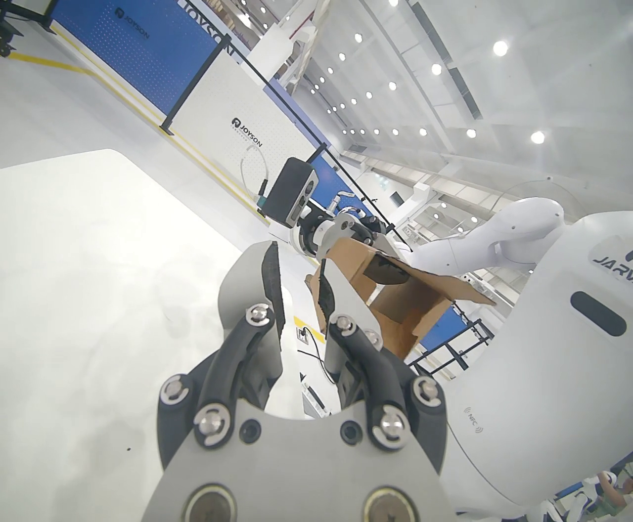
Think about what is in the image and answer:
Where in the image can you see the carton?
[396, 301]

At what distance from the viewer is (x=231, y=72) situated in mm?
2343

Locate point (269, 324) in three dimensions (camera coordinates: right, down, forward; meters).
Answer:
(-0.012, 0.021, 0.084)

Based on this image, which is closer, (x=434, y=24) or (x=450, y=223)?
(x=434, y=24)

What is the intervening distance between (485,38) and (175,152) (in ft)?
14.051

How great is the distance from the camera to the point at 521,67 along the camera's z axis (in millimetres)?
2792

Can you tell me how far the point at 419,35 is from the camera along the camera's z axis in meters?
3.643

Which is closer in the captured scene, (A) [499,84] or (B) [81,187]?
(B) [81,187]

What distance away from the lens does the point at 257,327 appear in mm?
83

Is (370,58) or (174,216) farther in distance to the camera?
(370,58)

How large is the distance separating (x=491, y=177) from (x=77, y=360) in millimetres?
5946

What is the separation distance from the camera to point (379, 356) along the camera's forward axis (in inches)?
3.03

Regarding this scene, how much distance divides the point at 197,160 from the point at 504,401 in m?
3.120

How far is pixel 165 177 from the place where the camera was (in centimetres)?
190.2

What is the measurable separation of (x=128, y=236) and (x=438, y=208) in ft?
20.864

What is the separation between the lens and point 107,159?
476 mm

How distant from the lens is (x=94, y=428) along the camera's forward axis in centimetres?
20.1

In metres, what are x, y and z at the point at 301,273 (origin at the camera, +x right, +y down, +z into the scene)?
(-0.009, 0.090, 2.814)
